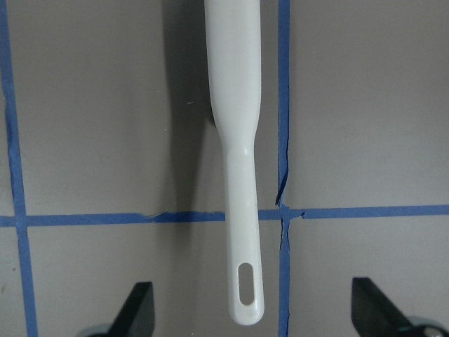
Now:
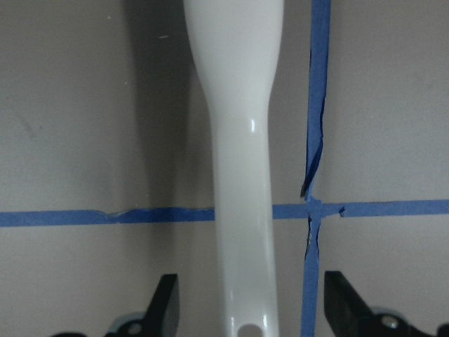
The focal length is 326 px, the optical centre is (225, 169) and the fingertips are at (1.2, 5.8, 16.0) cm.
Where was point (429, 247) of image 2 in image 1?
[363, 241]
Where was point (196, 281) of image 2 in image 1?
[205, 266]
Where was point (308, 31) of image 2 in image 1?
[276, 101]
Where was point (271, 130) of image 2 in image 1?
[255, 158]
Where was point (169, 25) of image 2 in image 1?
[194, 96]
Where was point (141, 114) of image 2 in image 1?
[173, 149]
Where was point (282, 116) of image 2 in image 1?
[262, 151]
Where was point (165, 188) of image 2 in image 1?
[187, 198]
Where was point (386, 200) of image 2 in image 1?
[331, 207]
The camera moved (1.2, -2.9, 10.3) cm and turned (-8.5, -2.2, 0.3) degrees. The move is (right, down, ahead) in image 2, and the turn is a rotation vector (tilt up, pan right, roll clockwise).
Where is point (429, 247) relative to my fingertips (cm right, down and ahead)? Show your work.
Same point in image 1: (363, 241)
Lens distortion: small
Without the rotation = (363, 241) rotated by (8.5, 2.2, -0.3) degrees = (375, 192)
Disparity in y = 192 - 247 = -55 px
Pixels from centre = 192 - 169 = 23 px
Depth = (focal length × move down - pixels from centre × move ahead) / disparity = (326 × (-2.9) - 23 × 10.3) / (-55) = (-945.4 - 236.9) / (-55) = -1182.3 / (-55) = 21.5 cm
Right of the camera = (x - centre x) × depth / focal length = (429 - 225) × 21.5 / 326 = 13.5 cm
Down from the camera = (y - centre y) × depth / focal length = (247 - 169) × 21.5 / 326 = 5.1 cm
From the fingertips = (right, down, depth) - fingertips = (13.5, 5.1, 21.5) - (1.2, 5.8, 16.0) = (12.3, -0.7, 5.5) cm
If I closed now, would that point be between the fingertips? no
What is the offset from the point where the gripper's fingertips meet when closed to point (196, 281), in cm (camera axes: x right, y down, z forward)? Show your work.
Same point in image 1: (205, 266)
Lens distortion: small
Without the rotation = (205, 266) rotated by (8.5, 2.2, -0.3) degrees = (218, 215)
Disparity in y = 215 - 281 = -66 px
Pixels from centre = 215 - 169 = 46 px
Depth = (focal length × move down - pixels from centre × move ahead) / disparity = (326 × (-2.9) - 46 × 10.3) / (-66) = (-945.4 - 473.8) / (-66) = -1419.2 / (-66) = 21.5 cm
Right of the camera = (x - centre x) × depth / focal length = (196 - 225) × 21.5 / 326 = -1.9 cm
Down from the camera = (y - centre y) × depth / focal length = (281 - 169) × 21.5 / 326 = 7.4 cm
From the fingertips = (right, down, depth) - fingertips = (-1.9, 7.4, 21.5) - (1.2, 5.8, 16.0) = (-3.1, 1.6, 5.5) cm
If I closed now, would that point be between the fingertips? no
